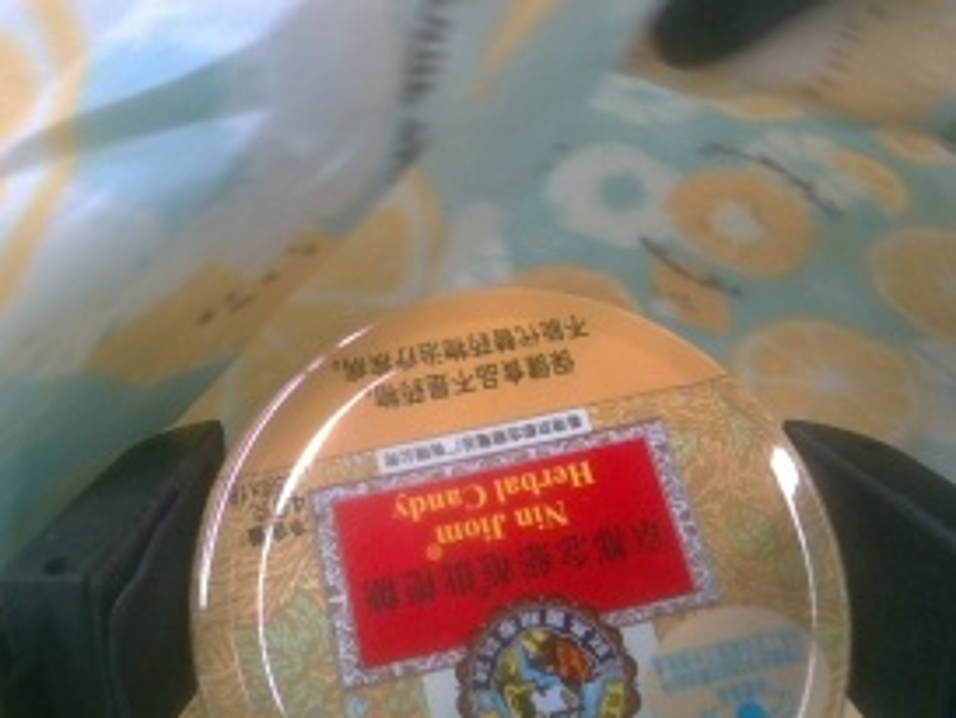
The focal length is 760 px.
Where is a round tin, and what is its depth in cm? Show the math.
Pixel: (523, 621)
Edges: (201, 565), (838, 565)
Size in pixels = 838 - 201 = 637 px
Real size ≈ 5.6 cm
Depth = focal length * real size / size in pixels = 760 * 5.6 / 637 = 6.7 cm
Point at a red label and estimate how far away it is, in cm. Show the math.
Pixel: (548, 527)
Edges: (348, 586), (666, 515)
Size in pixels = sqrt((666 - 348)^2 + (586 - 515)^2) = 326 px
Real size ≈ 2.8 cm
Depth = focal length * real size / size in pixels = 760 * 2.8 / 326 = 6.5 cm
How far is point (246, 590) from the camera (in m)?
0.064
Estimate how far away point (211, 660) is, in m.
0.063
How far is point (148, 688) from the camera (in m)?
0.066
